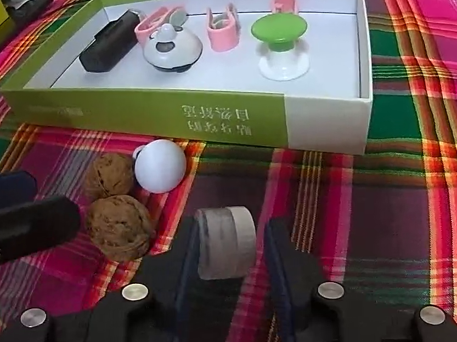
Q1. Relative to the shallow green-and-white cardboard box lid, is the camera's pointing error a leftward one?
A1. yes

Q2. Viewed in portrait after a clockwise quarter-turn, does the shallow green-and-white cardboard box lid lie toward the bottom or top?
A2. bottom

